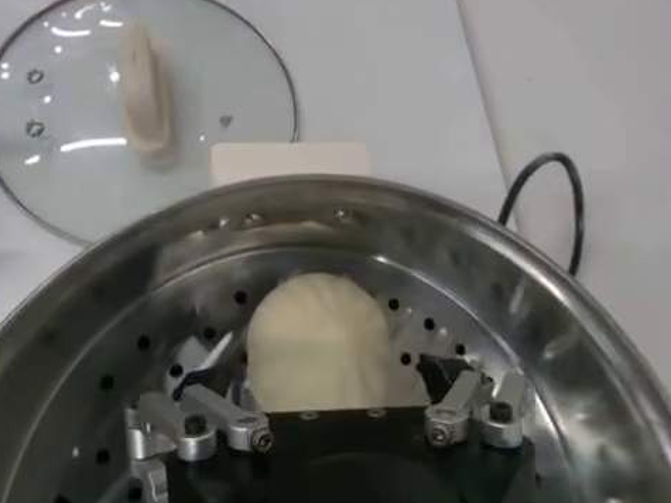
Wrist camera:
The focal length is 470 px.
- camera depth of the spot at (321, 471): 135mm
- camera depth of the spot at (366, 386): 203mm
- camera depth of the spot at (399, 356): 258mm
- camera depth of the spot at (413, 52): 521mm
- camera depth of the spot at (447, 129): 499mm
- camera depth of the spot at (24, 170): 378mm
